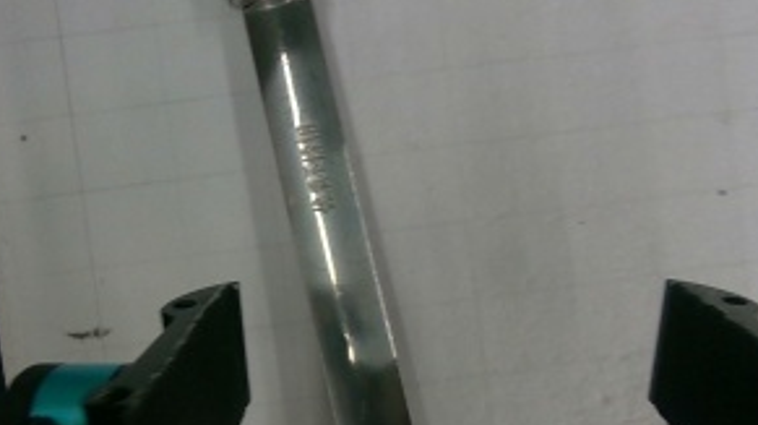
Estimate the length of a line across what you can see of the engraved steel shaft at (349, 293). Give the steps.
Real span: about 1.7 cm
Opposite edges: (311, 303), (379, 286)
Apparent span = sqrt((379 - 311)^2 + (303 - 286)^2) = 70 px
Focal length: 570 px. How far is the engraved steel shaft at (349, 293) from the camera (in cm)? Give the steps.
Distance from the camera = focal length * real span / apparent span = 570 * 1.7 / 70 = 13.8 cm
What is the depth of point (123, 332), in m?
0.14
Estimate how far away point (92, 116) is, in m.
0.14
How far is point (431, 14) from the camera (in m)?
0.14
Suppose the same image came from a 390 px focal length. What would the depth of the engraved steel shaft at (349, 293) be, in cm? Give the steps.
Distance from the camera = focal length * real span / apparent span = 390 * 1.7 / 70 = 9.5 cm
